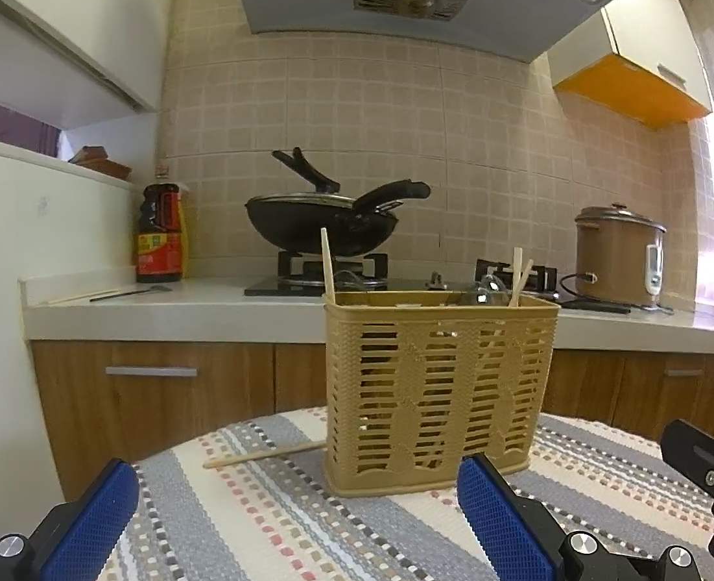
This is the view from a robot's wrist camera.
[request] Estimate the camera's range to point (467, 327). Measure in centimetres. Return JSON.
[reply] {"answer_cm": 26.8}
[request] How far is point (605, 199) from me, looking through this camera (centimetres)? Return JSON.
[reply] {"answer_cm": 116.8}
[request] Estimate the distance from the camera to point (63, 332). Measure in centimetres. Return JSON.
[reply] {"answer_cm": 46.0}
[request] Give me the direct distance from point (467, 327) to point (103, 304). Measure in centimetres. Return JSON.
[reply] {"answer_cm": 47.0}
